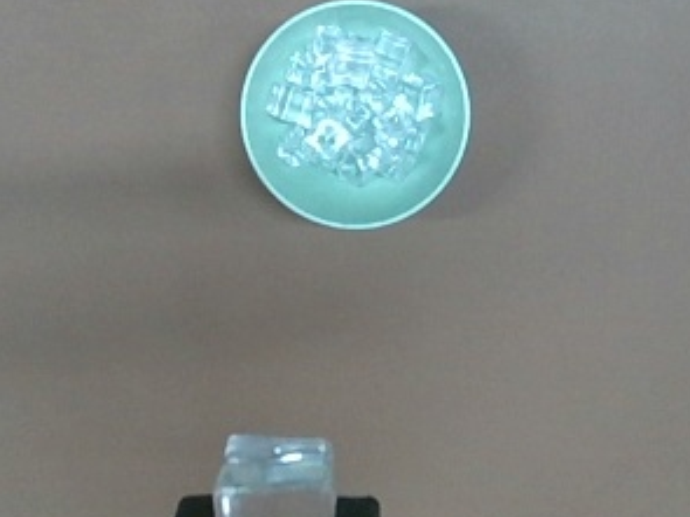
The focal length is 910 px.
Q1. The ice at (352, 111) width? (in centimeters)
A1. Around 9.9 centimeters, I'd say.

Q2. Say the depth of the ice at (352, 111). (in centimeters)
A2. Looks like 56.5 centimeters.

